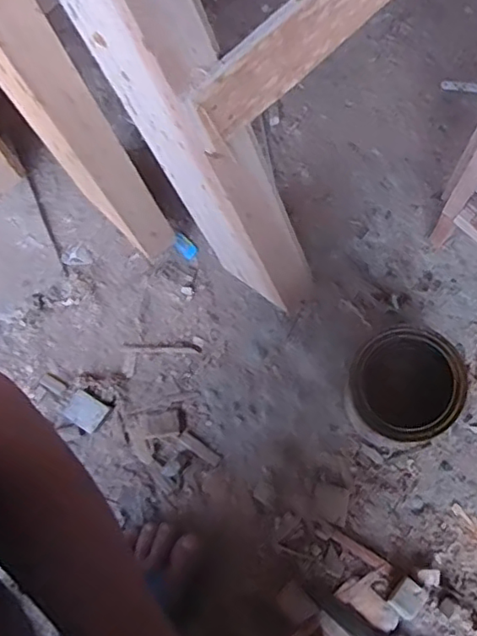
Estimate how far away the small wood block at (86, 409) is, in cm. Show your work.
Edges: (67, 400), (102, 423)
Actual size ≈ 4.8 cm
Apparent size = sqrt((102 - 67)^2 + (423 - 400)^2) = 42 px
Focal length ≈ 600 px
Depth = focal length * actual size / apparent size = 600 * 4.8 / 42 = 68.6 cm
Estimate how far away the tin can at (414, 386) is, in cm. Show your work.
Edges: (406, 324), (406, 448)
Actual size ≈ 12.8 cm
Apparent size = 448 - 324 = 124 px
Depth = focal length * actual size / apparent size = 600 * 12.8 / 124 = 61.9 cm
